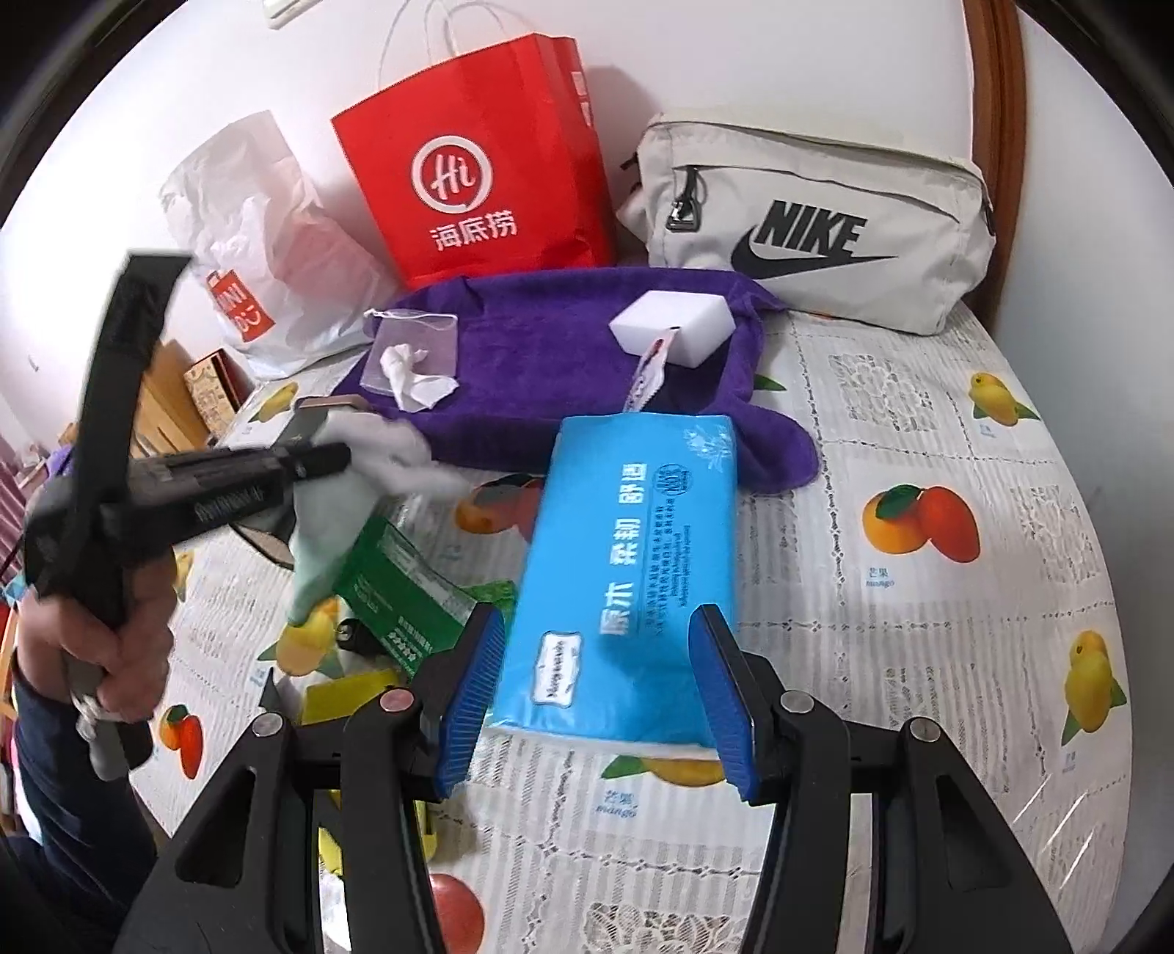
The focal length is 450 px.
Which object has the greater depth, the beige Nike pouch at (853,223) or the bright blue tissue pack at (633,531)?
The beige Nike pouch.
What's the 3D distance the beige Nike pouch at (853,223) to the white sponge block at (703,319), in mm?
173 millimeters.
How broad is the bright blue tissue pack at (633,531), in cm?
8 centimeters.
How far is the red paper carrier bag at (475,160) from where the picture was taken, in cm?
31 centimeters.
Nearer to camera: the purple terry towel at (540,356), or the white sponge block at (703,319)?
The white sponge block.
